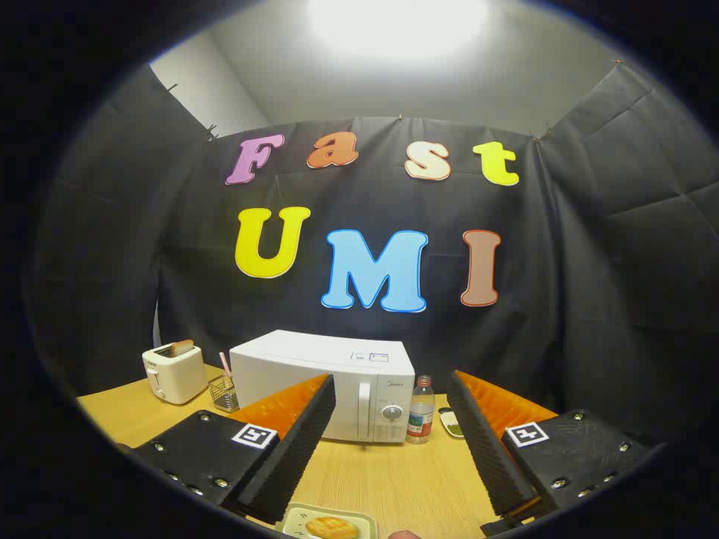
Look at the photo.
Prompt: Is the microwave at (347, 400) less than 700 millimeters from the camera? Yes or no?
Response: yes

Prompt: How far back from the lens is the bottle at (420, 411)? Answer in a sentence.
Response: By my estimate, the bottle at (420, 411) is 425 millimeters from the camera.

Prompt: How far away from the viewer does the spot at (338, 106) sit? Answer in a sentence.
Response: From the lens, the spot at (338, 106) is about 1693 millimeters away.

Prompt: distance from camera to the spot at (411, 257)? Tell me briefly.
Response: The spot at (411, 257) sits 793 millimeters from the camera.

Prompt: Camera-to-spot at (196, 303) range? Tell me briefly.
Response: The spot at (196, 303) is at a depth of 868 millimeters.

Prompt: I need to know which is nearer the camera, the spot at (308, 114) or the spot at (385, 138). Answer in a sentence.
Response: Looking at the spot at (308, 114) and the spot at (385, 138), the camera sits closer to the spot at (385, 138).

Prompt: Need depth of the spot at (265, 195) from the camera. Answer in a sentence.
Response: By my estimate, the spot at (265, 195) is 942 millimeters from the camera.

